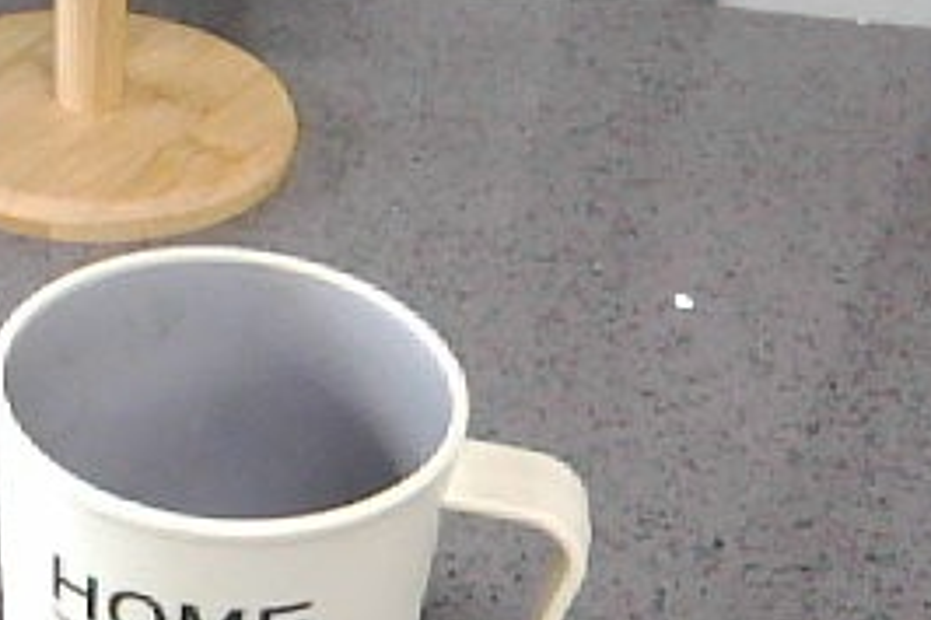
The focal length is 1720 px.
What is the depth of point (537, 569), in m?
0.41
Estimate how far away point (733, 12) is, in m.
0.67
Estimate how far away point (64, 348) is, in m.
0.32
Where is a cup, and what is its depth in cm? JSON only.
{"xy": [232, 425], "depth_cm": 35.0}
